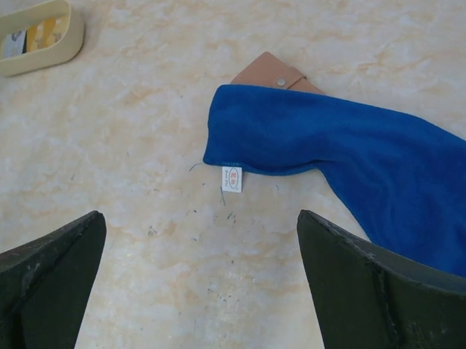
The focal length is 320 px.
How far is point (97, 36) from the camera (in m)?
0.541
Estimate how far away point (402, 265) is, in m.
0.086
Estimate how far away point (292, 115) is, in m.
0.360
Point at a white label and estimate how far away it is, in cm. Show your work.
Location: (232, 173)
Opposite edges: (231, 190), (232, 167)
Apparent span = sqrt((232 - 231)^2 + (190 - 167)^2) = 23 px
Actual span: about 2.9 cm
Distance from the camera = focal length * actual span / apparent span = 320 * 2.9 / 23 = 40.3 cm
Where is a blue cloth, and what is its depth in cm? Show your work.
Location: (432, 196)
Opposite edges: (358, 220), (403, 113)
Apparent span = sqrt((403 - 358)^2 + (220 - 113)^2) = 116 px
Actual span: about 12.0 cm
Distance from the camera = focal length * actual span / apparent span = 320 * 12.0 / 116 = 33.1 cm
